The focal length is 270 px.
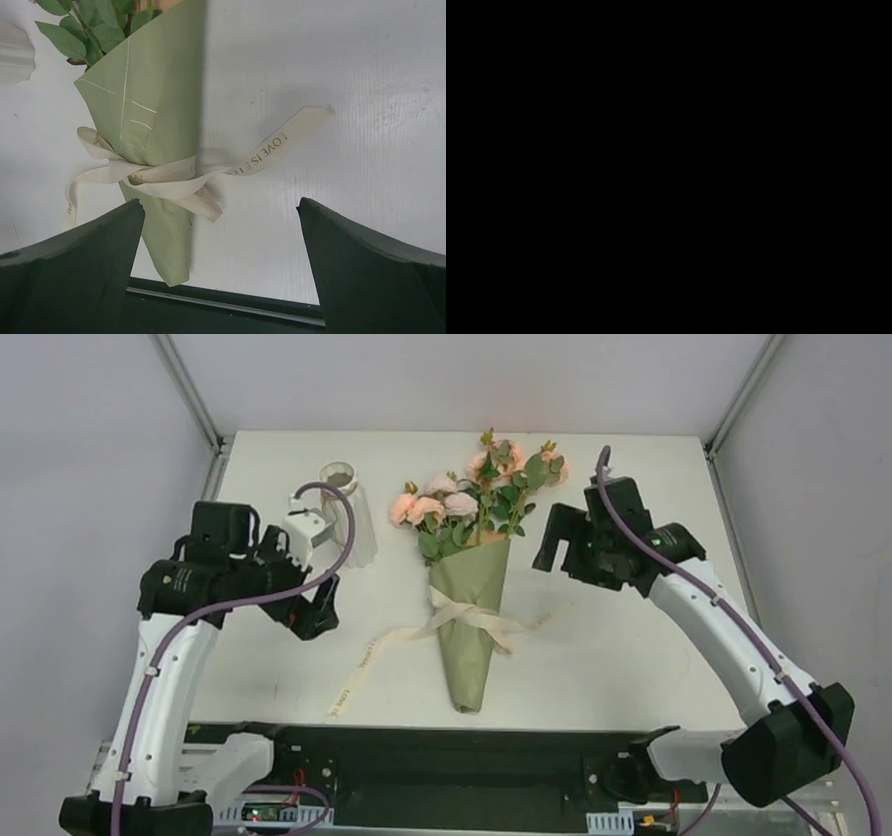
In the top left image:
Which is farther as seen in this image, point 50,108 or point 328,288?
point 50,108

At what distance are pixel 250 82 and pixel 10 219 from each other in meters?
0.509

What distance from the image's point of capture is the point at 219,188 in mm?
343

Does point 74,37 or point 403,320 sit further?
point 74,37

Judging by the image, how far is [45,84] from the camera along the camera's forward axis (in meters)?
0.390

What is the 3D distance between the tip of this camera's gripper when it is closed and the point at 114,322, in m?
0.074

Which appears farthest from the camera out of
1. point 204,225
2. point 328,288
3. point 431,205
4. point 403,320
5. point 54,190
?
point 54,190

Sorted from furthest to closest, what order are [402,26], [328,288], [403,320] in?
[402,26] > [328,288] > [403,320]

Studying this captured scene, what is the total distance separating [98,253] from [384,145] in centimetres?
27.7

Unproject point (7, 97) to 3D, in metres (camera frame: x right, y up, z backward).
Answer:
(-0.339, 0.116, -0.421)

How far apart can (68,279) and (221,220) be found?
283 mm

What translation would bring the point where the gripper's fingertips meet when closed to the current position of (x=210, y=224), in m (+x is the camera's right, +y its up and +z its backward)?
(-0.017, -0.054, -0.211)

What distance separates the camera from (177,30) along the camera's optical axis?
0.255 meters

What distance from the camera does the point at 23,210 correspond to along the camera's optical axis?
483 millimetres

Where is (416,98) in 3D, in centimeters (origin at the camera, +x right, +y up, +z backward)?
(18.1, 6.8, -25.3)

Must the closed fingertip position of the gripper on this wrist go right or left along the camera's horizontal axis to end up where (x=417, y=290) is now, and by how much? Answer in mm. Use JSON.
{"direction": "right", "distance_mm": 44}

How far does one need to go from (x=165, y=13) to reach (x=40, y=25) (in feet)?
0.500

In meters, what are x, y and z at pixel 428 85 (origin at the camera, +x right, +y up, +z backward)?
(0.189, 0.079, -0.248)

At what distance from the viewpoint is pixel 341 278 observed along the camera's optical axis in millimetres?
96

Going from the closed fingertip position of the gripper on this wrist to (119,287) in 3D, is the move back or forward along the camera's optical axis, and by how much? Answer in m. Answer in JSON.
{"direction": "back", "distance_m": 0.035}

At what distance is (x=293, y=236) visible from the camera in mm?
329

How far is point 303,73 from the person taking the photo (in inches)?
10.94

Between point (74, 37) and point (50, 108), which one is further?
point (50, 108)

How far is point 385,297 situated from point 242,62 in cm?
27.1

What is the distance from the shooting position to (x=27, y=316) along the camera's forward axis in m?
0.064

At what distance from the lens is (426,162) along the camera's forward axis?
264 mm

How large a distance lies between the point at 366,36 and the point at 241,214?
0.232 meters
